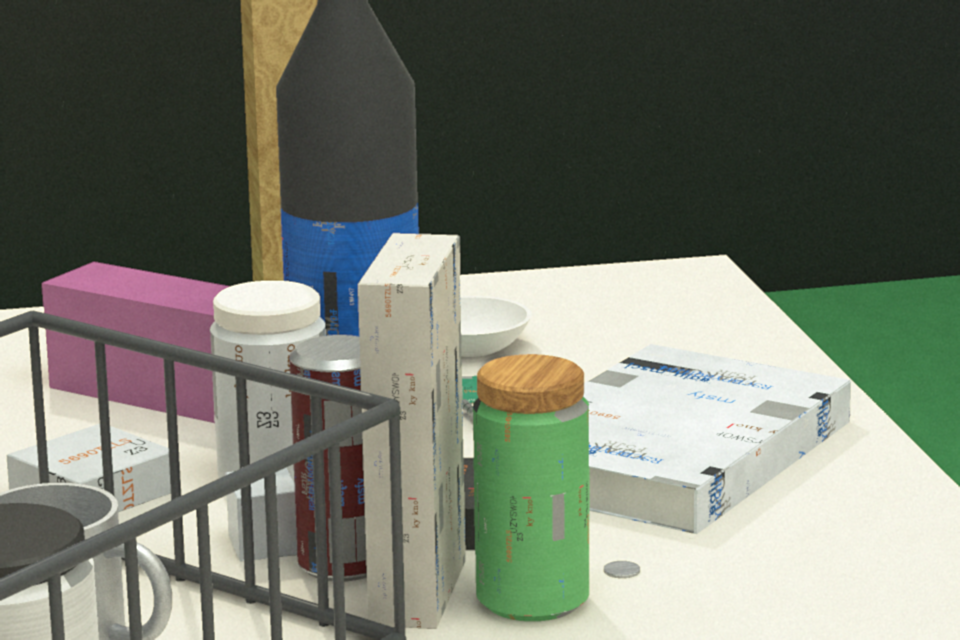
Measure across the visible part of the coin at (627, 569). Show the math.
Physical size ≈ 2.1 cm
Endpoints: (603, 569), (640, 569)
Size in pixels = 640 − 603 = 37 px
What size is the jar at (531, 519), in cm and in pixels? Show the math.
Physical size ≈ 14.7 cm
Endpoints: (530, 354), (532, 621)
Size in pixels = √((532 − 530)² + (621 − 354)²) = 267 px
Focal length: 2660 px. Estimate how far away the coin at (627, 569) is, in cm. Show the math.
Distance from the camera = focal length × physical size ÷ size in pixels = 2660 × 2.1 ÷ 37 = 151.0 cm
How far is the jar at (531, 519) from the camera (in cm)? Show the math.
Distance from the camera = focal length × physical size ÷ size in pixels = 2660 × 14.7 ÷ 267 = 146.4 cm
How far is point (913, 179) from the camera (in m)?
4.489
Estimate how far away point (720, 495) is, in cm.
160.3
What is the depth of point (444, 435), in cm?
146.3
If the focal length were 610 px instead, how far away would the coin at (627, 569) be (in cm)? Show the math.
Distance from the camera = focal length × physical size ÷ size in pixels = 610 × 2.1 ÷ 37 = 34.6 cm
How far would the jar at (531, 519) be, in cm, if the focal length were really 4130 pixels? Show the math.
Distance from the camera = focal length × physical size ÷ size in pixels = 4130 × 14.7 ÷ 267 = 227.4 cm
